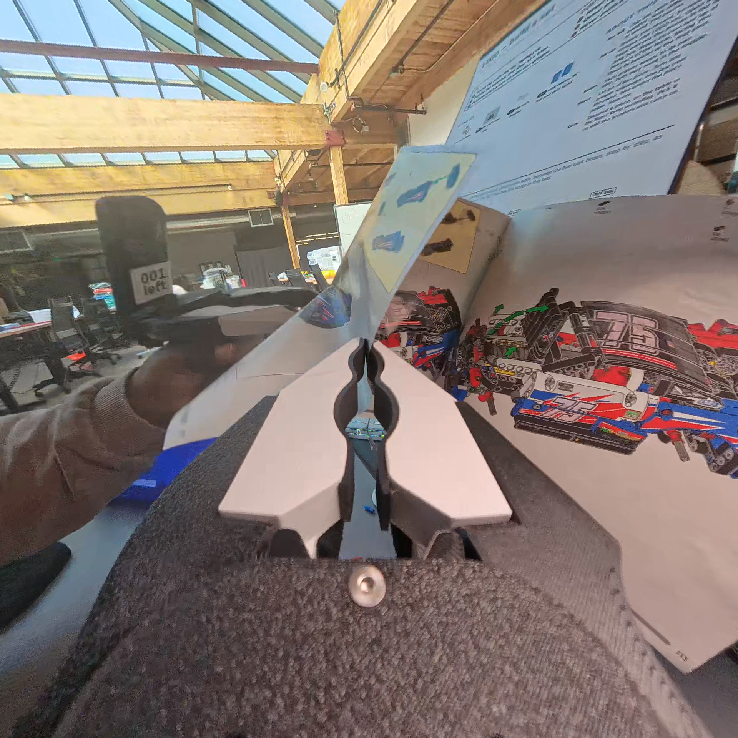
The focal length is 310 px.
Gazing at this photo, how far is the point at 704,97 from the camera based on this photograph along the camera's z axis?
0.575 feet

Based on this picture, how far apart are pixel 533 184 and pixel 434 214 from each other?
20.3cm

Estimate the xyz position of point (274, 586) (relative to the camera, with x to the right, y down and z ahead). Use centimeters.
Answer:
(-1.5, 3.5, 4.9)

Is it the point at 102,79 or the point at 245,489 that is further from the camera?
the point at 102,79

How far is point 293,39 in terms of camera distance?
14.503 feet

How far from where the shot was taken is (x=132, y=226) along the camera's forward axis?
0.777 feet

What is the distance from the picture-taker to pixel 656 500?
0.17 m

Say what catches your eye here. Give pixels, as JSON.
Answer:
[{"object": "blue box", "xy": [167, 471]}]

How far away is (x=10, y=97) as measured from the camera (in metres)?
3.58

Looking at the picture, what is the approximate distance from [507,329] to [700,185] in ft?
0.41

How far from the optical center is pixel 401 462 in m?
0.07

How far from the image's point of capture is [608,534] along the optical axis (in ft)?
0.59

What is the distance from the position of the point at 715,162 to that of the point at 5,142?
7.43m

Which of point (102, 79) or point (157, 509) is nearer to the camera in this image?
point (157, 509)

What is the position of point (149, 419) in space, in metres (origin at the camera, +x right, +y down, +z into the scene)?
(-0.194, 0.044, 0.274)

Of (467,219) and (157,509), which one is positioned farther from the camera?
(467,219)

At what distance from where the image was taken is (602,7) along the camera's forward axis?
10.15 inches

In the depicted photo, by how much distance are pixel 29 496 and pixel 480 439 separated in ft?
1.27
